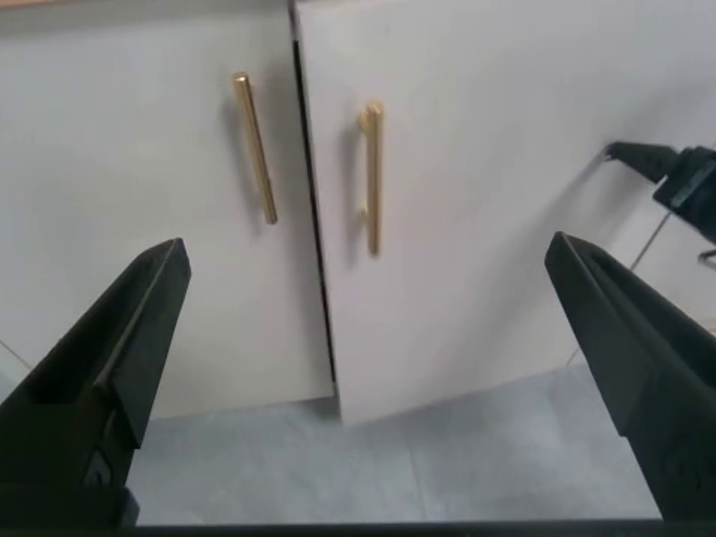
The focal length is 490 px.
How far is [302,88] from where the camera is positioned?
0.393m

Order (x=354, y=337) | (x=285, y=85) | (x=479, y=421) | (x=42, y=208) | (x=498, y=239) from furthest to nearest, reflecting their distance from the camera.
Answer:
1. (x=479, y=421)
2. (x=354, y=337)
3. (x=498, y=239)
4. (x=42, y=208)
5. (x=285, y=85)

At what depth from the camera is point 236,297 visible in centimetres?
58.3

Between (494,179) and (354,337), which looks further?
(354,337)

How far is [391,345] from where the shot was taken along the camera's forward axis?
72.2 cm

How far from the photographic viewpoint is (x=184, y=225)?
1.571 feet

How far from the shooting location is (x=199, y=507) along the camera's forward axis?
2.666 feet

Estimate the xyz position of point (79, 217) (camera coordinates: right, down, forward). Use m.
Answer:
(-0.271, -0.050, 0.452)

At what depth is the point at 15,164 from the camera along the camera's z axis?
1.303 ft

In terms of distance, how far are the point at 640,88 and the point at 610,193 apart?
12.7 centimetres

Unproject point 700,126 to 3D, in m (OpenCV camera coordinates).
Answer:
(0.328, -0.137, 0.471)

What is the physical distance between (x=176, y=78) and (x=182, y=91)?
1.2 cm

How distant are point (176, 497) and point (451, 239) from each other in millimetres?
667

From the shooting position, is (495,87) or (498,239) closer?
(495,87)

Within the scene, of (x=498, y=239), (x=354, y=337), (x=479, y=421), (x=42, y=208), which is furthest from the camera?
(x=479, y=421)

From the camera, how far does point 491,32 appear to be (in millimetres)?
371

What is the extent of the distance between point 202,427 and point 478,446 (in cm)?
51.9

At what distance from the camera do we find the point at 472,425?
0.911 m

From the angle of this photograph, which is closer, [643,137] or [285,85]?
[285,85]

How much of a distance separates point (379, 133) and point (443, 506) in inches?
27.04

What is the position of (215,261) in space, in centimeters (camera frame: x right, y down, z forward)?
(-15.9, -0.8, 52.8)

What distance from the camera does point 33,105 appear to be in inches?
14.21

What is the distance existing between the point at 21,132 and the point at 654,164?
53.6 centimetres
